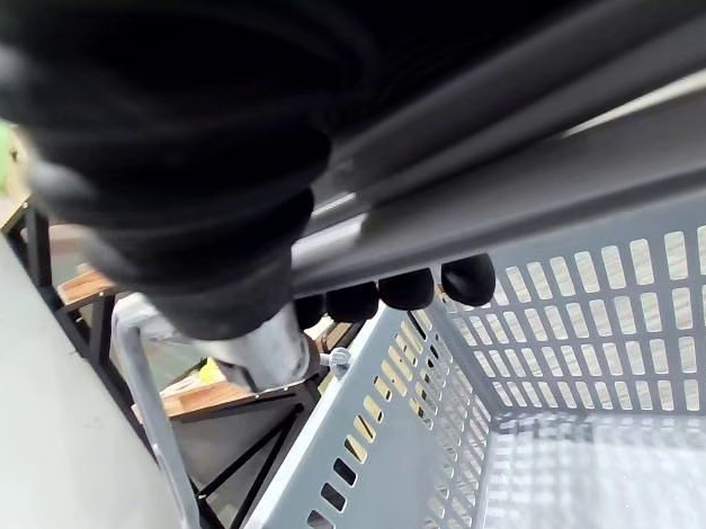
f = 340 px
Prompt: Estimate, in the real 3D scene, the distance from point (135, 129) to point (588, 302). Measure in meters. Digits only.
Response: 0.266

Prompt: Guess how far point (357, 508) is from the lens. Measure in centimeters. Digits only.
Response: 20.7

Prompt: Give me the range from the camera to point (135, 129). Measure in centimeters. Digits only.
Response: 4.7

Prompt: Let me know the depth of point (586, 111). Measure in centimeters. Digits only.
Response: 5.9

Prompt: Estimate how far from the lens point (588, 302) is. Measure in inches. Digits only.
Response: 9.1

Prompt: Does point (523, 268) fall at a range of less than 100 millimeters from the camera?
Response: No

